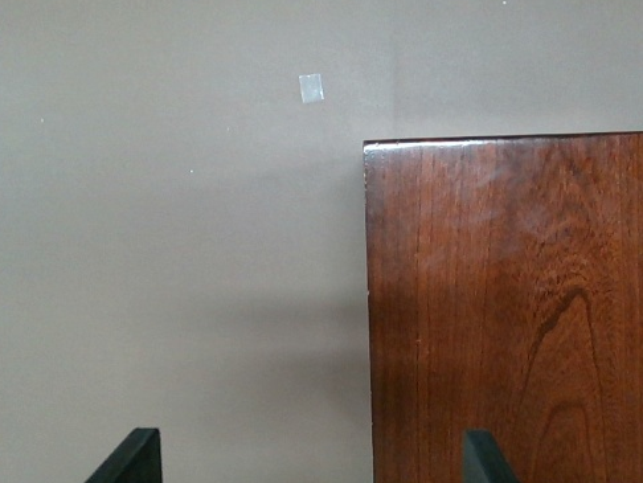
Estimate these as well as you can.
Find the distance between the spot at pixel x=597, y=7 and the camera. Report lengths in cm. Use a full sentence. Relative to the camera, the spot at pixel x=597, y=7 sits at a depth of 53.7 cm.
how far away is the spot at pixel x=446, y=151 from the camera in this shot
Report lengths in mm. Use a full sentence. The z-distance from the camera to the spot at pixel x=446, y=151 is 365 mm.
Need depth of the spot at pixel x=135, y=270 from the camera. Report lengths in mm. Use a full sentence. From where the picture was taken, the spot at pixel x=135, y=270 is about 612 mm away.
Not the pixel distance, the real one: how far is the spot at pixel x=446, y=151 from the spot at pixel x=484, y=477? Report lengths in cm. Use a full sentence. Measured point to point, the spot at pixel x=446, y=151 and the spot at pixel x=484, y=477 are 27.8 cm apart.
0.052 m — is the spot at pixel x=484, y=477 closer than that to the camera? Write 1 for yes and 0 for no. 0
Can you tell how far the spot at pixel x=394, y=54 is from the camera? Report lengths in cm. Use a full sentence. In this image, the depth of the spot at pixel x=394, y=54 is roughly 55.9 cm.
